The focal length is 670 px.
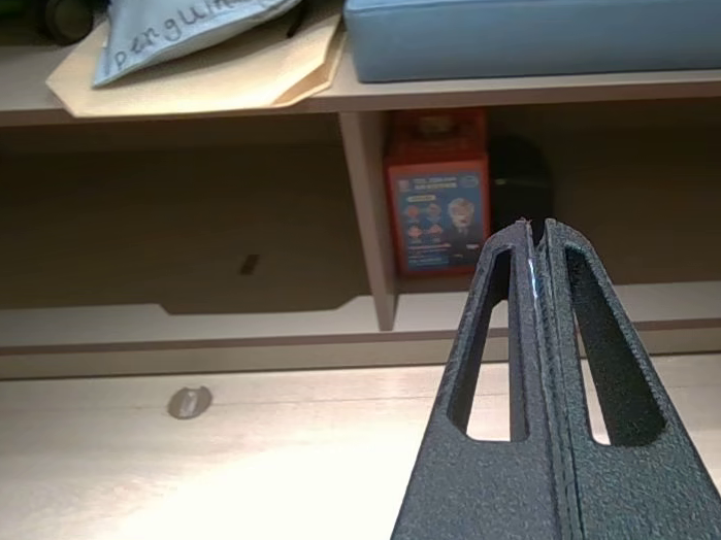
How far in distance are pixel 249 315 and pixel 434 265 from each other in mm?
270

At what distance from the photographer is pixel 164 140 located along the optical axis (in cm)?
132.8

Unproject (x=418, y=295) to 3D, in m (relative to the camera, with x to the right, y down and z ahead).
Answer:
(0.086, 0.035, 0.962)

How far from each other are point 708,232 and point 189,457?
80.9cm

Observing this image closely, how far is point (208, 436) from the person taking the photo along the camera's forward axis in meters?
0.935

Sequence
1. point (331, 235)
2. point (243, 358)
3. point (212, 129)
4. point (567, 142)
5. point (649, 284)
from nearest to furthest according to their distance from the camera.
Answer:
point (649, 284) < point (243, 358) < point (331, 235) < point (567, 142) < point (212, 129)

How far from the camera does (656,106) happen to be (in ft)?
3.859

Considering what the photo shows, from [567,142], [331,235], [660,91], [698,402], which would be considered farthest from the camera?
[567,142]

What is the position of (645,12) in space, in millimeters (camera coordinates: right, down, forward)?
(277, -253, 621)

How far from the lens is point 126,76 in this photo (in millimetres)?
764

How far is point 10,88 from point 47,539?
52.0cm

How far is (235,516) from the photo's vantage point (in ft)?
2.774

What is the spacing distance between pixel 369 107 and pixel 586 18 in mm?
234

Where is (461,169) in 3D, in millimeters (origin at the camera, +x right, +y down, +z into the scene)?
(134, -131, 868)

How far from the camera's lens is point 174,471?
0.905 m

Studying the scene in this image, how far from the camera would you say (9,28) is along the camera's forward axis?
3.038 ft

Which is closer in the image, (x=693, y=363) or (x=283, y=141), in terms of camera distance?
(x=693, y=363)

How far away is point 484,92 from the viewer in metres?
0.676

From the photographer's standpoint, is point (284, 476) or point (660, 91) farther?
point (284, 476)

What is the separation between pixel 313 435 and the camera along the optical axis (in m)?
0.909

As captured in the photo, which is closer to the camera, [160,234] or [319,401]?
[319,401]

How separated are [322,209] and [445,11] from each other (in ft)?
1.749

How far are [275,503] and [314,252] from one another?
0.380 m
